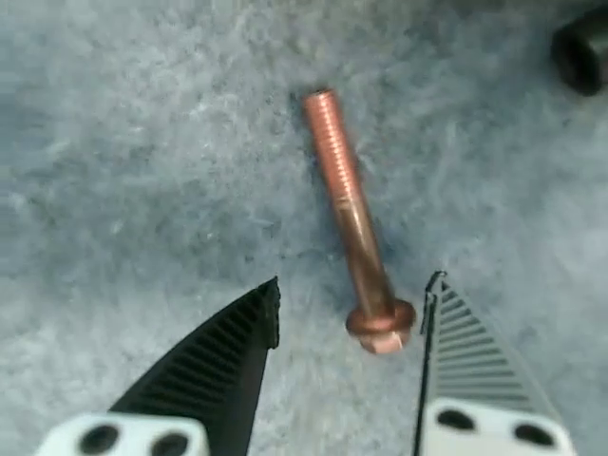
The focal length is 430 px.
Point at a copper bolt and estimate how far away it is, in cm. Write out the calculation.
Pixel: (353, 218)
Edge pixels: (303, 106), (392, 351)
Apparent size = √((392 - 303)² + (351 - 106)²) = 261 px
Real size ≈ 7.3 cm
Distance = focal length · real size / apparent size = 430 · 7.3 / 261 = 12.0 cm
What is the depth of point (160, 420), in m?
0.07
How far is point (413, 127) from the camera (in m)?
0.12
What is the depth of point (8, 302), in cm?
13.9
